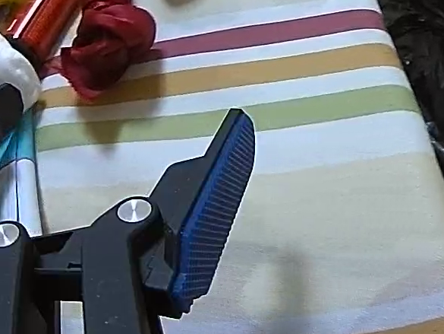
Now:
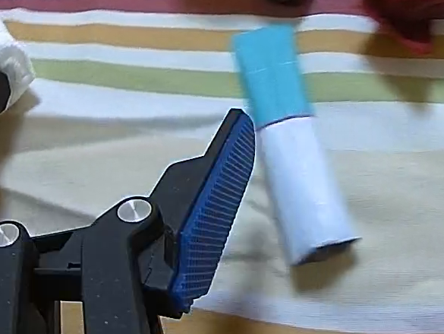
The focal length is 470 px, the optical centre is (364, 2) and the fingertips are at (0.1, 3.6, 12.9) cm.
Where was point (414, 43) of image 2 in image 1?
[94, 93]
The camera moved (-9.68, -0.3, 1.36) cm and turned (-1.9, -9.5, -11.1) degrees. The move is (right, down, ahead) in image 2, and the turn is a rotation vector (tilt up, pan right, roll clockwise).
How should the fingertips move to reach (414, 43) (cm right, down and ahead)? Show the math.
Match in image 1: (94, 93)
Lens distortion: too large to triangulate
Estimated depth ≈ 16.0 cm
Right of the camera = (x − centre x) × depth ÷ focal length = (414 − 364) × 16.0 ÷ 470 = 1.7 cm
Down from the camera = (y − centre y) × depth ÷ focal length = (43 − 2) × 16.0 ÷ 470 = 1.4 cm
From the fingertips = (right, down, depth) − fingertips = (1.7, 1.4, 16.0) − (0.1, 3.6, 12.9) = (1.6, -2.2, 3.1) cm
Would closing now pinch that exact spot? no
